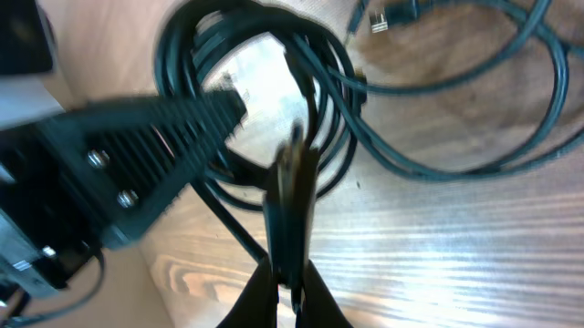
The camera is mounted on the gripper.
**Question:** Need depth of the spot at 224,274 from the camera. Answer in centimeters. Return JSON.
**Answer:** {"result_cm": 50.4}

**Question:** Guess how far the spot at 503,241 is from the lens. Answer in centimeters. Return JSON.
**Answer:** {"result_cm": 21.0}

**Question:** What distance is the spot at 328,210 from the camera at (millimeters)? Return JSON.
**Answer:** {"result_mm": 309}

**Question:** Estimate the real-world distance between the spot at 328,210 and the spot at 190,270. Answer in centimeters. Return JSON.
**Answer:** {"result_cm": 41.2}

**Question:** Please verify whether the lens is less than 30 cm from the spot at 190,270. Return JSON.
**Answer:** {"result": false}

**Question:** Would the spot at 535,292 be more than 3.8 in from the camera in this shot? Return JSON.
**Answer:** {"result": true}

